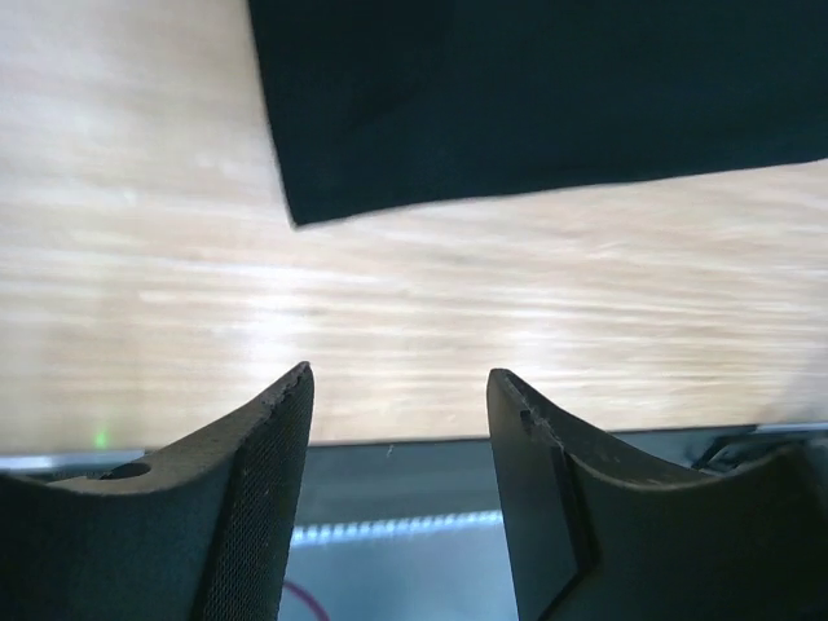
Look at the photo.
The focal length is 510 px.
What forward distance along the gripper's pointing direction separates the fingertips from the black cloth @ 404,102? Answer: 10.7 cm
